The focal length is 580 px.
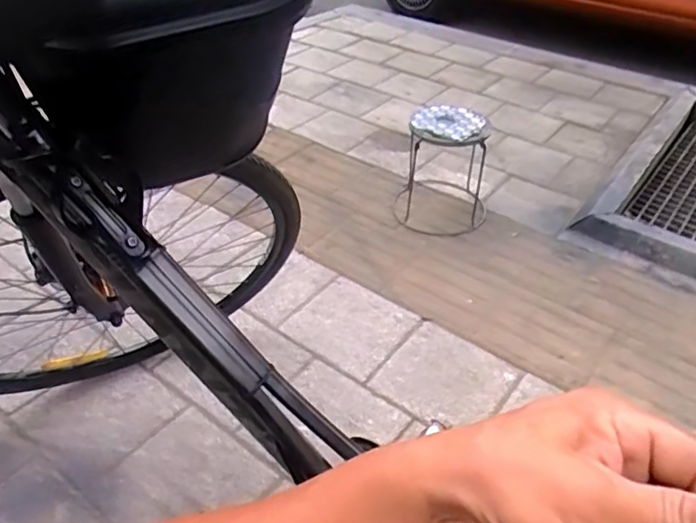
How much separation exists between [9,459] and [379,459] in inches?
39.06

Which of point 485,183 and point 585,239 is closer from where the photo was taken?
point 585,239

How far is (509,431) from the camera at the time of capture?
10.52 inches

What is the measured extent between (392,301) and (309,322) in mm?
209

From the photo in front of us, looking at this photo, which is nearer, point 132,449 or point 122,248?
point 122,248

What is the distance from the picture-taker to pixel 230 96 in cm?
48.9

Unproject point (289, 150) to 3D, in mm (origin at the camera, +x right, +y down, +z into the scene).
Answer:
(-208, -392, 2058)

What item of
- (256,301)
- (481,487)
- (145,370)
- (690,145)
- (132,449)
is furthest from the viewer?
(690,145)

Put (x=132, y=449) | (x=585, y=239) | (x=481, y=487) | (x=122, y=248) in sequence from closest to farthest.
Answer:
(x=481, y=487) → (x=122, y=248) → (x=132, y=449) → (x=585, y=239)

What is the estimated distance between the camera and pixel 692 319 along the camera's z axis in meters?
1.404

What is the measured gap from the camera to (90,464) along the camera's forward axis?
106.7 centimetres

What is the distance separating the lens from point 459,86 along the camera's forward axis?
2.520m

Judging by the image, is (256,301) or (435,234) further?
(435,234)

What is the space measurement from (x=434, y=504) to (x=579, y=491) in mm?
65

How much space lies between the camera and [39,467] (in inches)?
40.17

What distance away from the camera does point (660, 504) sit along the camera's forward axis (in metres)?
0.235

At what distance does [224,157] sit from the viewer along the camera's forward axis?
575 mm

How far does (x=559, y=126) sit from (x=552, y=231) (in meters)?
0.780

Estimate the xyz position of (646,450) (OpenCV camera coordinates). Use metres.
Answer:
(0.133, 0.084, 0.262)

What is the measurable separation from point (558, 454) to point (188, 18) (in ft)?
1.139

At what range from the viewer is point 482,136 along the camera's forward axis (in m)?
1.566

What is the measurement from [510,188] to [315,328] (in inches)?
33.92

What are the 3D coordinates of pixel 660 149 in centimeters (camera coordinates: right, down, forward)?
(104.7, -37.4, 196.2)
